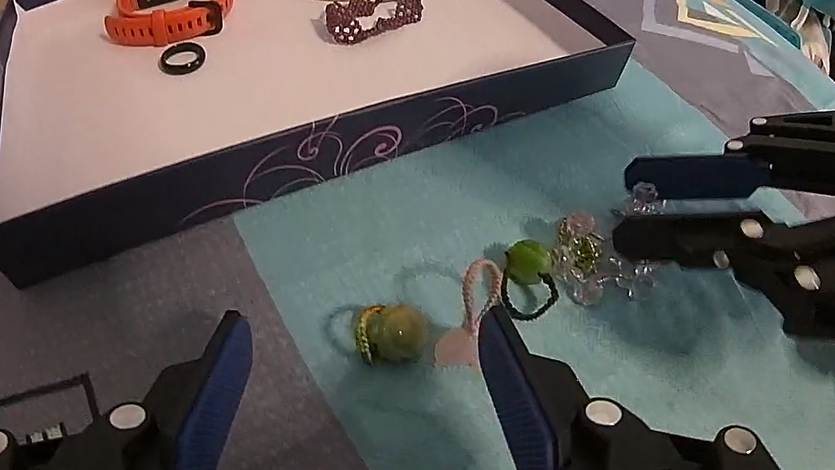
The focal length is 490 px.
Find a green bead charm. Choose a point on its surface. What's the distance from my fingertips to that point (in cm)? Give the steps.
Where the fingertips would meet: pixel (361, 321), depth ≈ 13.1 cm
Green bead charm: pixel (396, 331), depth ≈ 13.4 cm
Forward = object depth − fingertip depth = 13.4 − 13.1 = 0.3 cm
Right of the fingertips ≈ 1.0 cm
Down from the fingertips ≈ 0.4 cm
Distance = √(forward² + right² + down²) = √(0.3² + 1.0² + 0.4²) = 1.1 cm
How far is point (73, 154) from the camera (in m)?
0.176
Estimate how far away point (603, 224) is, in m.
0.176
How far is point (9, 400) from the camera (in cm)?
11.1
